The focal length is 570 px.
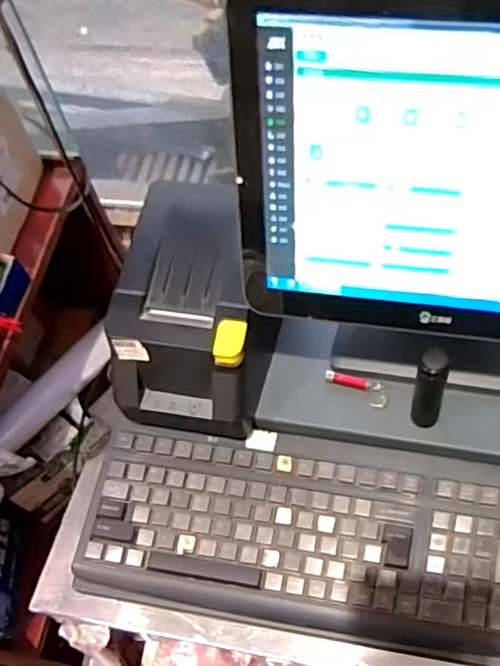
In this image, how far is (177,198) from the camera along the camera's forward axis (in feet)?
1.840

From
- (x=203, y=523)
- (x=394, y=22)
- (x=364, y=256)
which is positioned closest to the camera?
(x=394, y=22)

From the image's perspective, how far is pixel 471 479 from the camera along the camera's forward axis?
463 millimetres

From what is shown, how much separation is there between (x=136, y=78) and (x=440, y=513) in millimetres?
855

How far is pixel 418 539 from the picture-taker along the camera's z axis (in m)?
0.447

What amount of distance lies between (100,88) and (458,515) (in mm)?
860

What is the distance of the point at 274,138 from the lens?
0.431m

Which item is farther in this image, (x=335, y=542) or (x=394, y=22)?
(x=335, y=542)

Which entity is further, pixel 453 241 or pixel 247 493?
pixel 247 493

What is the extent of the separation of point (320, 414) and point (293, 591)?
6.39 inches

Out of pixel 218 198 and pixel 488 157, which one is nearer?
pixel 488 157

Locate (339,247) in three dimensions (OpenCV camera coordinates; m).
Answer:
(0.069, -0.057, 0.445)

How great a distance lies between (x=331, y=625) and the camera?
17.05 inches

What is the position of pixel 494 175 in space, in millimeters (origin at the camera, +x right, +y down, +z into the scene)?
(162, -97, 392)

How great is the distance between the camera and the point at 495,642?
0.391 meters

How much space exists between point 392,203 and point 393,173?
0.019 m

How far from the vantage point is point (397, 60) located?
1.274 ft

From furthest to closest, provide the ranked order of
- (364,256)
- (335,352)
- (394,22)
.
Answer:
1. (335,352)
2. (364,256)
3. (394,22)

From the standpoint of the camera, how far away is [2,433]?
948 millimetres

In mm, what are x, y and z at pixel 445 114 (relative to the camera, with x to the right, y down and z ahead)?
(125, -129, 390)

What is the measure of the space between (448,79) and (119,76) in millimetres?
757

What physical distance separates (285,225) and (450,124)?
0.419 ft

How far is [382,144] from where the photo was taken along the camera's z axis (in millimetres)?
409
